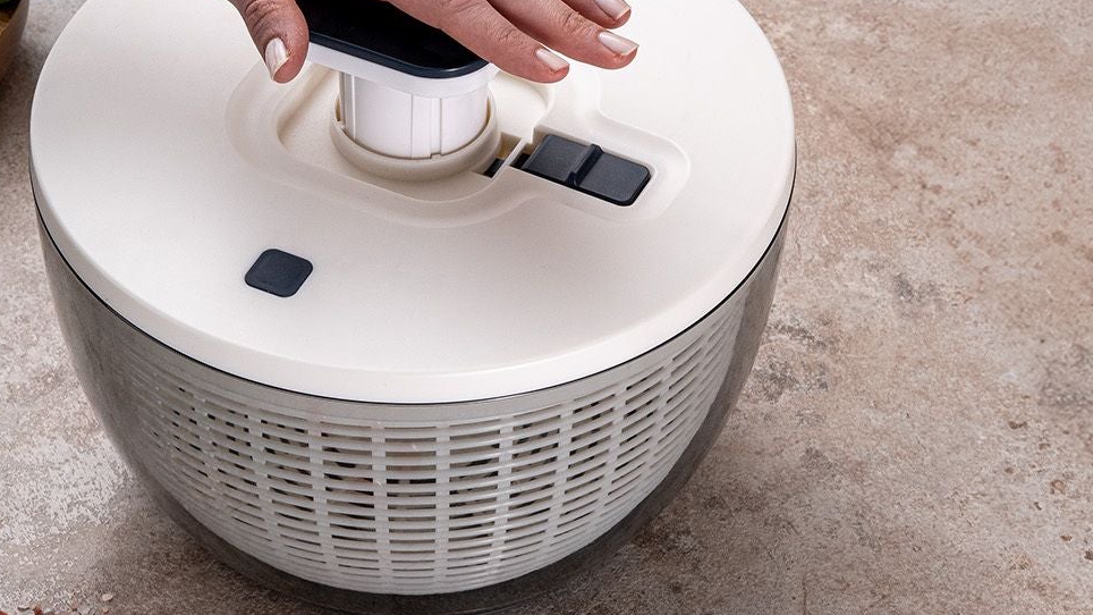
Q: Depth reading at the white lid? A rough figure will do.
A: about 0.95 metres
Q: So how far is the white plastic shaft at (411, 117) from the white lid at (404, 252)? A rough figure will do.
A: about 0.05 metres
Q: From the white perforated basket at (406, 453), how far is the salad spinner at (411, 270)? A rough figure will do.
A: about 0.06 metres
